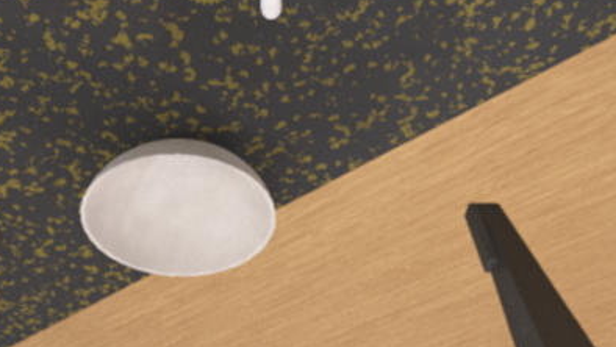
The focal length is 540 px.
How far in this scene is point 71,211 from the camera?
1.534 feet

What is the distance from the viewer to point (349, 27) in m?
0.361

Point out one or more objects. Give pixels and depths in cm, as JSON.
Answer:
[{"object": "bowl", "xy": [179, 208], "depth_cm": 47.1}]

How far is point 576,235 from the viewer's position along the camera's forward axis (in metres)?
2.146

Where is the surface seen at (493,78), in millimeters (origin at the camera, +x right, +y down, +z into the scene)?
(137, -71, 406)

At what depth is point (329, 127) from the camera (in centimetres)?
42.5

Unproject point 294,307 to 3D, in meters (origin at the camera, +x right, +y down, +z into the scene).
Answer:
(-0.061, 0.562, 2.346)

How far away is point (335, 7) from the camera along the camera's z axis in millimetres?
349

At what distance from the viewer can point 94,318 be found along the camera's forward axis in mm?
2267

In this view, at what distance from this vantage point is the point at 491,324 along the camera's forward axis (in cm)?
261.1

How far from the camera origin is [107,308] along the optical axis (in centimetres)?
222.4
